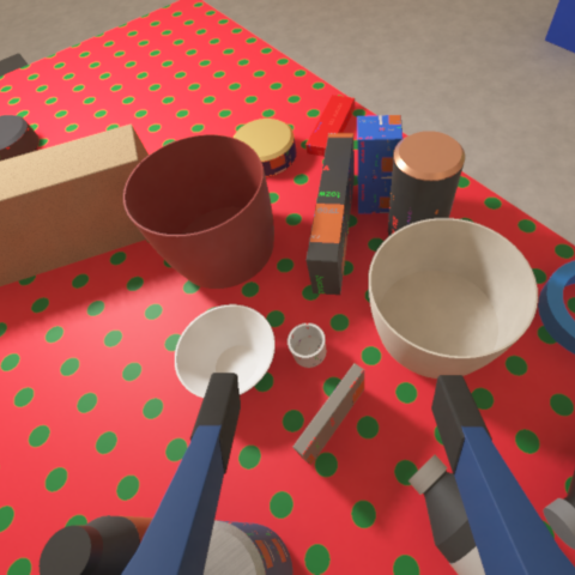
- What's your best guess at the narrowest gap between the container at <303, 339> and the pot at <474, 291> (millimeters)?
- 50 mm
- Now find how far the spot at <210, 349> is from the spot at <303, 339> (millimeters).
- 95 mm
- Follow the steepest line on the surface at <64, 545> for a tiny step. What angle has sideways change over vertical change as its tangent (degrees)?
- 90°
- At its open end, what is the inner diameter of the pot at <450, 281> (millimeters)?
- 139 mm
